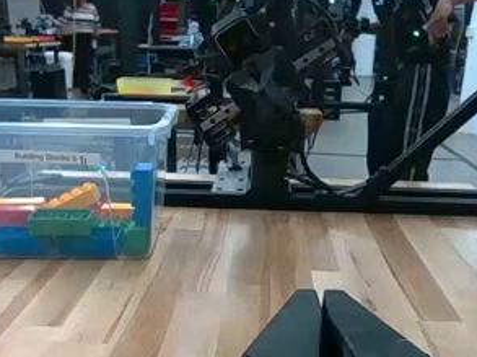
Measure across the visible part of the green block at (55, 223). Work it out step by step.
Actual size ≈ 7.0 cm
Endpoints: (28, 223), (95, 223)
Size in pixels = 95 - 28 = 67 px
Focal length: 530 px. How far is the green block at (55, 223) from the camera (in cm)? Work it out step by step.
Depth = focal length · actual size / size in pixels = 530 · 7.0 / 67 = 55.4 cm
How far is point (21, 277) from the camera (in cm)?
52.9
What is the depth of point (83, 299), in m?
0.49
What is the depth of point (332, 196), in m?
0.76
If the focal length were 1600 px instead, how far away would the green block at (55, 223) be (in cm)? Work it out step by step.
Depth = focal length · actual size / size in pixels = 1600 · 7.0 / 67 = 167.2 cm
